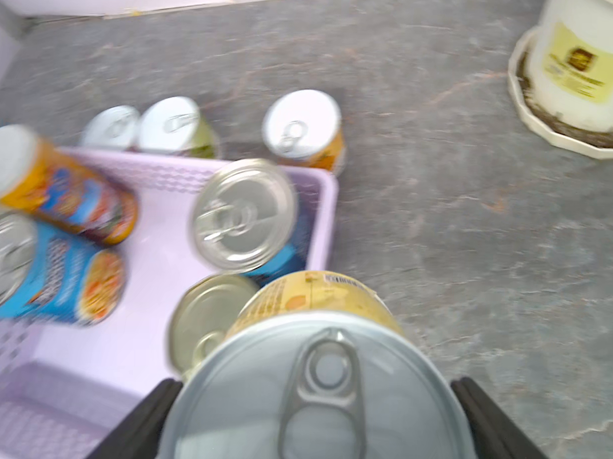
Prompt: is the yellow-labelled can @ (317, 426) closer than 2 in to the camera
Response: no

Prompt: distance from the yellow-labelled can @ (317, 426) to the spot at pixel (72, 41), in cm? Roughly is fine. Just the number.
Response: 73

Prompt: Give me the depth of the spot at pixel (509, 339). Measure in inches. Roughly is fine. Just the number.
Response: 11

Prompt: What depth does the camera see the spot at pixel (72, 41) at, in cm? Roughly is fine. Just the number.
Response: 57

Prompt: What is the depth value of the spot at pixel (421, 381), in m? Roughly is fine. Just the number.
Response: 0.07

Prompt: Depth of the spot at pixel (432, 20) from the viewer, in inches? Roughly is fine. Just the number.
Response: 16

